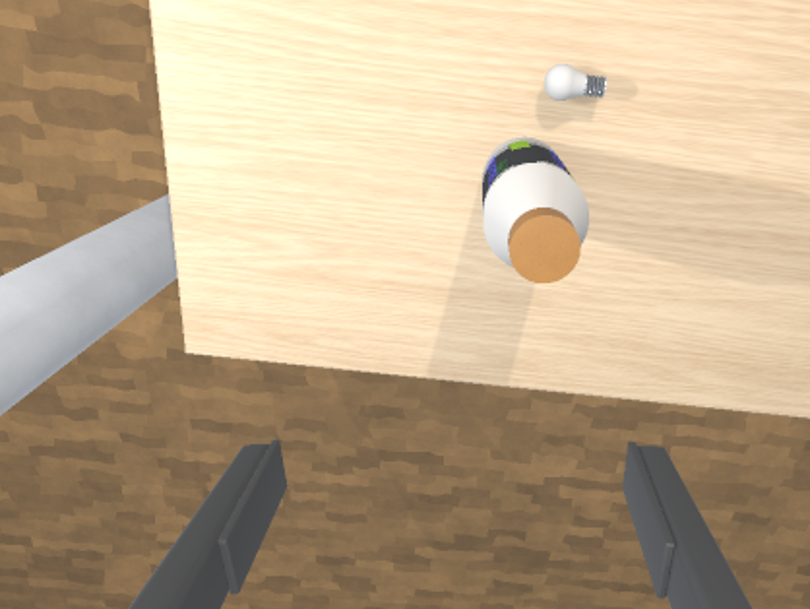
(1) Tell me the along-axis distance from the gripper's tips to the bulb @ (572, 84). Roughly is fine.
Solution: approximately 28 centimeters
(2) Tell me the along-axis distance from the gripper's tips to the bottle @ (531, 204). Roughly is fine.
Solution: approximately 17 centimeters
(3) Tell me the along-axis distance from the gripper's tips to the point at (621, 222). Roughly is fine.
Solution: approximately 30 centimeters
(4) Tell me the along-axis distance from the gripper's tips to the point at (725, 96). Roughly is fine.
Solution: approximately 30 centimeters
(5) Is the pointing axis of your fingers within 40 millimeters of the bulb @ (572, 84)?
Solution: no
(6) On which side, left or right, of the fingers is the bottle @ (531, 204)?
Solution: right
